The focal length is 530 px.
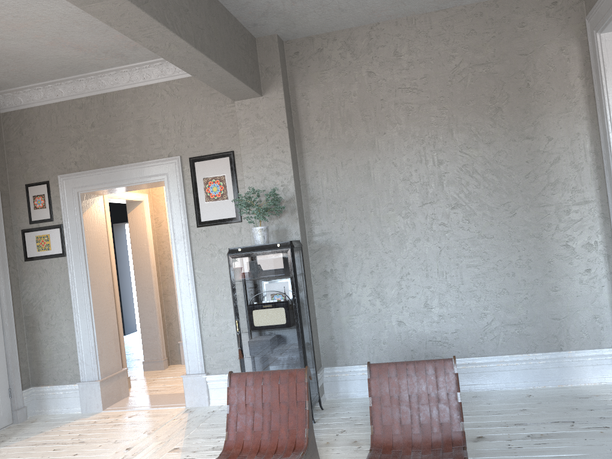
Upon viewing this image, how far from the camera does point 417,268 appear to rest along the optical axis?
15.2 ft

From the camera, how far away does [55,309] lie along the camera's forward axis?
5528 millimetres

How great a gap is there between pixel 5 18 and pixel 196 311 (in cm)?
283

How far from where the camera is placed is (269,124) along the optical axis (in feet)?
15.6

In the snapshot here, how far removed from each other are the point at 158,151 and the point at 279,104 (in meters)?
1.35

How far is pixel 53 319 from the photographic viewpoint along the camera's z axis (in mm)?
5538

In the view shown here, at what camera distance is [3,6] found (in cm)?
375

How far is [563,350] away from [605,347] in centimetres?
33

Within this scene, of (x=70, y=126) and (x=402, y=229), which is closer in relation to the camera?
(x=402, y=229)

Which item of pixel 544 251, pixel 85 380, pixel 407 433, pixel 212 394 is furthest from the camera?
pixel 85 380

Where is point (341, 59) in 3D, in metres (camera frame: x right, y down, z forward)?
(0.32, -1.54, 4.78)

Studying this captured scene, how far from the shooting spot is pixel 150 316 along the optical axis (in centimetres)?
700

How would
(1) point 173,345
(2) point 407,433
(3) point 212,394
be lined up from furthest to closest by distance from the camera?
(1) point 173,345
(3) point 212,394
(2) point 407,433

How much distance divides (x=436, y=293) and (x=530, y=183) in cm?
123

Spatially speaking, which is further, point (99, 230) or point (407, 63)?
point (99, 230)

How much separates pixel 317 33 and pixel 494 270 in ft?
8.62

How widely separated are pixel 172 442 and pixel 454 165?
3.24 m

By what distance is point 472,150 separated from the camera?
450 cm

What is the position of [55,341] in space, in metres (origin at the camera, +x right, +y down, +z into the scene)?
(-2.55, 1.14, 5.53)

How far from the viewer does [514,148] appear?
4.42 m

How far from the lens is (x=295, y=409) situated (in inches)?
121

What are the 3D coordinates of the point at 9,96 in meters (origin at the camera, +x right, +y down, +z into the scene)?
(-3.03, -1.36, 5.56)

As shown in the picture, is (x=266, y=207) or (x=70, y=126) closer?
(x=266, y=207)
